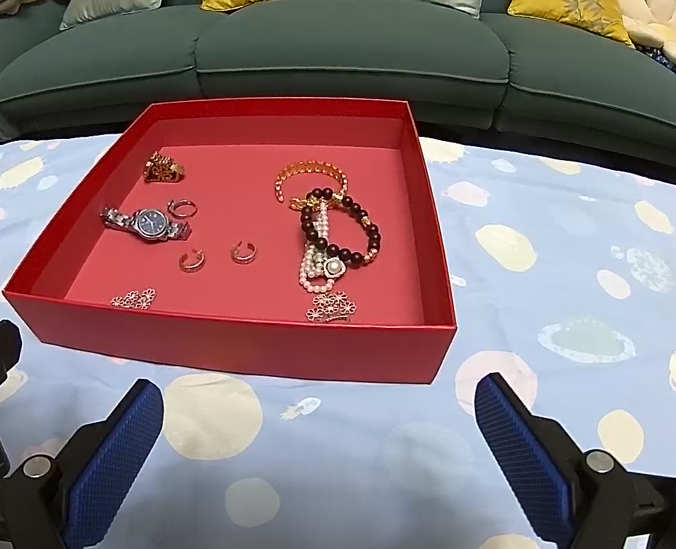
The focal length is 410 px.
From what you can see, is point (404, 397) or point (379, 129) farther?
point (379, 129)

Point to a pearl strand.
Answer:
(317,260)

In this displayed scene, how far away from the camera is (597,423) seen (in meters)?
0.183

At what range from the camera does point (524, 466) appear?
3.19 inches

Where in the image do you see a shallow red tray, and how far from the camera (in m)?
(242, 345), 0.184 m

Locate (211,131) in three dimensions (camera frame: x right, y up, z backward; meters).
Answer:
(-0.118, 0.134, -0.354)

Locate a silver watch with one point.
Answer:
[145,223]

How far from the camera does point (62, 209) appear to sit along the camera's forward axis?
0.224 m

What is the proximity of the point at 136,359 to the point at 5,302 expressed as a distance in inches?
5.32

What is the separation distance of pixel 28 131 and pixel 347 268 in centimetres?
124.9

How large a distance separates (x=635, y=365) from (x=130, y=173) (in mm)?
409

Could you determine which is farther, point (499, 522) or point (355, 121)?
point (355, 121)

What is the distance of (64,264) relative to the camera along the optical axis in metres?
0.231

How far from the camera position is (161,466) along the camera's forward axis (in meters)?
0.168

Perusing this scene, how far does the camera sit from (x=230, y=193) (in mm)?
312

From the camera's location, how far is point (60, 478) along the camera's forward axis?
6.2 cm

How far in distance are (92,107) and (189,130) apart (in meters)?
0.769

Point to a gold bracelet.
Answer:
[308, 177]

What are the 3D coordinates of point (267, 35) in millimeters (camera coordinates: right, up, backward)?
(-148, 521, -775)

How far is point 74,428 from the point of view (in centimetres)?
17.4

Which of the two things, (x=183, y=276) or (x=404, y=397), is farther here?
(x=183, y=276)
